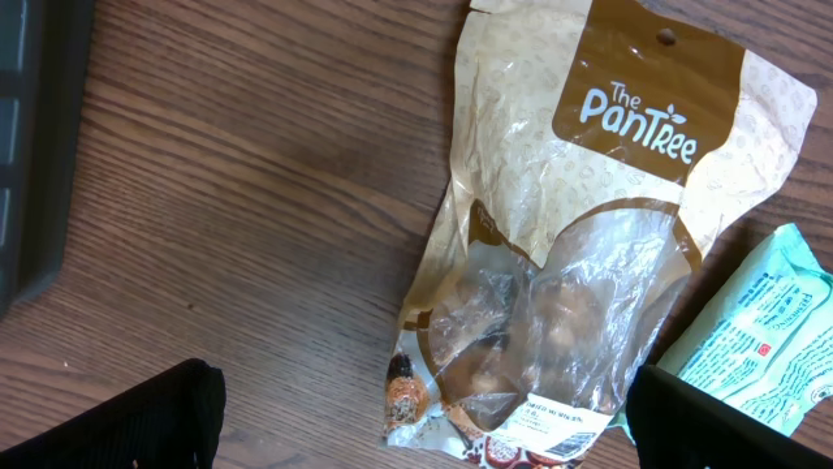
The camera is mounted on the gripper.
1. Give the straight-line distance between the tan snack pouch seen at (x=586, y=262) and the tool tip. Use cm. Reply in plain English.
About 10.9 cm.
